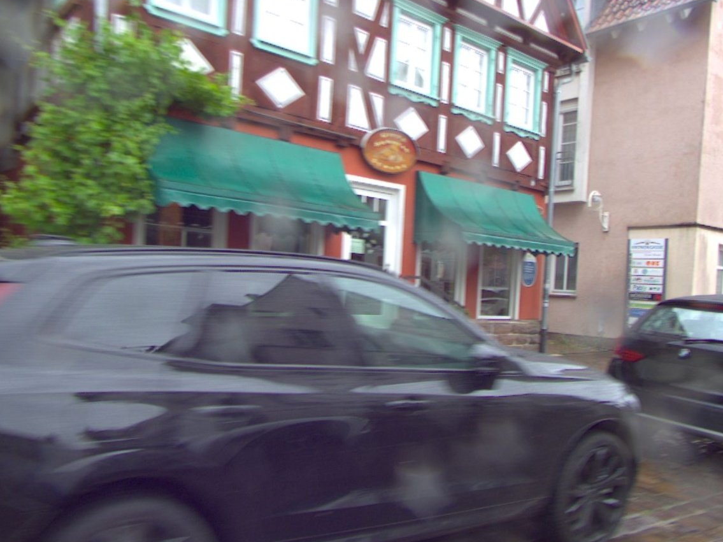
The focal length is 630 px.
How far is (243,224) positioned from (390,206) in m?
2.91

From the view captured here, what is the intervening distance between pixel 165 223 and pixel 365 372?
6.39m

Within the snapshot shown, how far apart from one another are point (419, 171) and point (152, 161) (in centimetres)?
490

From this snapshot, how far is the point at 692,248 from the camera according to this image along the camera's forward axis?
14526 millimetres

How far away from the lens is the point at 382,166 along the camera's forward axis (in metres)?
9.92

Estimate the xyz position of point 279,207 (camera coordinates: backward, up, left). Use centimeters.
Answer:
(-755, 74, 101)

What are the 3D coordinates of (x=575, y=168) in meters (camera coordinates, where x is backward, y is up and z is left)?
(-16.19, 2.40, -5.20)

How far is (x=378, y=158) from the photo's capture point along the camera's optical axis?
32.4ft

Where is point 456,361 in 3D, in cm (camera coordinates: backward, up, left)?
(-330, -45, -48)

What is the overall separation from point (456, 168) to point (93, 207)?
6.67 m

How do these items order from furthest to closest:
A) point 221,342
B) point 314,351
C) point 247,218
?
point 247,218, point 314,351, point 221,342

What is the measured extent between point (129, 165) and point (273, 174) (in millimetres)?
2202

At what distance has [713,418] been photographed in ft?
18.6

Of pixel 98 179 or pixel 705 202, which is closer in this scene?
pixel 98 179

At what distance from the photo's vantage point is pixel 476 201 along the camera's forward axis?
11262 mm

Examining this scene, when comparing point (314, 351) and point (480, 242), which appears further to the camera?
point (480, 242)

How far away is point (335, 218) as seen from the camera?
8.09m

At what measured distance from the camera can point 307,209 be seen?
780 centimetres

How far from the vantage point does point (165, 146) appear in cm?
718

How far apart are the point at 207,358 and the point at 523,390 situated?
5.88 ft

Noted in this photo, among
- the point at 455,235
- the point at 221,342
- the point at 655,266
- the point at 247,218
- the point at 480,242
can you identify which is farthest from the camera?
the point at 655,266

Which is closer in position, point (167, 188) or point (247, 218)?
point (167, 188)

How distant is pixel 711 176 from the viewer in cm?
1489
